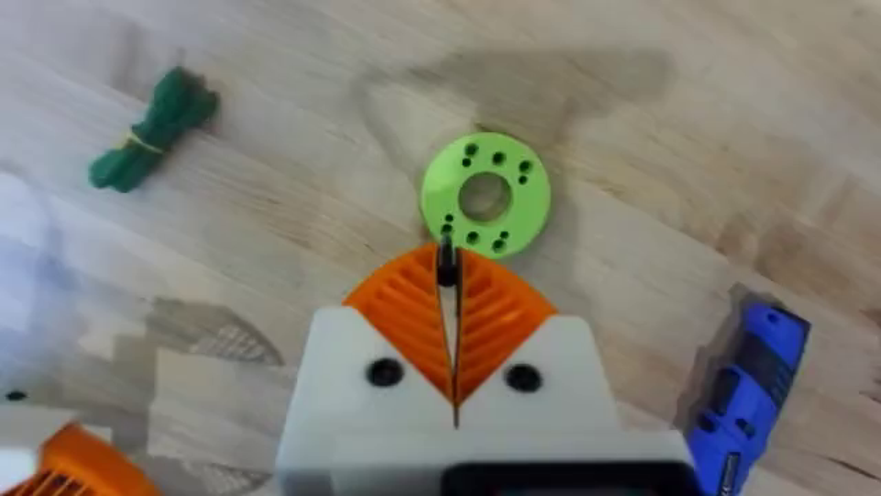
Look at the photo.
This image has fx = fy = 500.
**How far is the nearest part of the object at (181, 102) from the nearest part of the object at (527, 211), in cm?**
Approx. 14.6 centimeters.

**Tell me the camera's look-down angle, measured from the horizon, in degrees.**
Approx. 74 degrees.

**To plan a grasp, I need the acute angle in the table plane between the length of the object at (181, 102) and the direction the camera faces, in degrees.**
Approx. 46 degrees.

